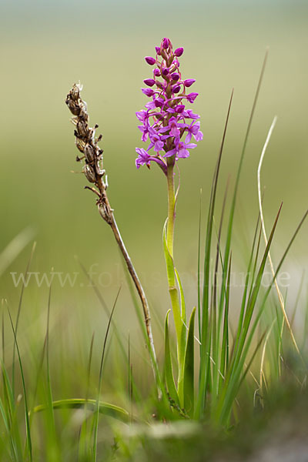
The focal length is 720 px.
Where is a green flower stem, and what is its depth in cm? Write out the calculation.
Pixel: (172, 272)
Endpoints: (168, 159), (182, 402)
Apparent span = √((182 − 168)² + (402 − 159)²) = 243 px
True span ≈ 14.6 cm
Distance from the camera = focal length × true span / apparent span = 720 × 14.6 / 243 = 43.3 cm
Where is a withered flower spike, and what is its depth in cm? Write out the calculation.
Pixel: (102, 199)
Endpoints: (70, 90), (155, 376)
Apparent span = √((155 − 70)² + (376 − 90)²) = 298 px
True span ≈ 18.0 cm
Distance from the camera = focal length × true span / apparent span = 720 × 18.0 / 298 = 43.5 cm
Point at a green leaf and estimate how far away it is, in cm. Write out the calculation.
Pixel: (172, 289)
Endpoints: (165, 221), (179, 344)
Apparent span = √((179 − 165)² + (344 − 221)²) = 124 px
True span ≈ 7.5 cm
Distance from the camera = focal length × true span / apparent span = 720 × 7.5 / 124 = 43.5 cm
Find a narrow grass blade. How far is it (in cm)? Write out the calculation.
Pixel: (205, 286)
Endpoints: (199, 416), (231, 95)
Apparent span = √((231 − 199)² + (416 − 95)²) = 323 px
True span ≈ 17.6 cm
Distance from the camera = focal length × true span / apparent span = 720 × 17.6 / 323 = 39.2 cm
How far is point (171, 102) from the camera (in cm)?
43.2
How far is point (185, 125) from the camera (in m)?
0.430
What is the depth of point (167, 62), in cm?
43.3
